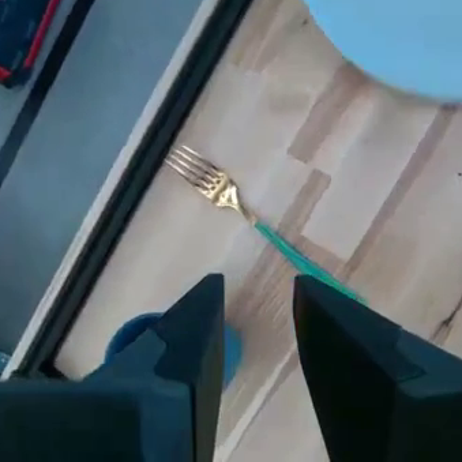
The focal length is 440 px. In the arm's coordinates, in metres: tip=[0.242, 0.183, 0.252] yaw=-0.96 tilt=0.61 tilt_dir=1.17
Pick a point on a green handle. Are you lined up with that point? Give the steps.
Green handle: pixel (301, 259)
Spot straight below the gripper: (352, 291)
Gap right in the picture ≈ -0.038 m
Gap up in the picture ≈ 0.026 m
Picture right, in the arm's axes = (cos(yaw), sin(yaw)) = (cos(-0.96), sin(-0.96)) = (0.574, -0.819)
Picture up, in the arm's axes = (-sin(yaw), cos(yaw)) = (0.819, 0.574)
Move = gap right × picture right + gap up × picture up = -0.038 × (0.574, -0.819) + 0.026 × (0.819, 0.574) = (-0.001, 0.046) m
Target = tip + move = (0.242, 0.183) + (-0.001, 0.046) = (0.241, 0.229) m
Length of the move = √((-0.001)² + 0.046²) = 0.046 m
Lined up (within 0.02 m)? 0.046 ≥ 0.02, so no
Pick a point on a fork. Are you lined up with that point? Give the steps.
Fork: pixel (205, 176)
Spot straight below the gripper: (352, 291)
Gap right in the picture ≈ -0.119 m
Gap up in the picture ≈ 0.099 m
Picture right, in the arm's axes = (cos(yaw), sin(yaw)) = (cos(-0.96), sin(-0.96)) = (0.574, -0.819)
Picture up, in the arm's axes = (-sin(yaw), cos(yaw)) = (0.819, 0.574)
Move = gap right × picture right + gap up × picture up = -0.119 × (0.574, -0.819) + 0.099 × (0.819, 0.574) = (0.013, 0.154) m
Target = tip + move = (0.242, 0.183) + (0.013, 0.154) = (0.255, 0.337) m
Length of the move = √(0.013² + 0.154²) = 0.155 m
Lined up (within 0.02 m)? 0.155 ≥ 0.02, so no
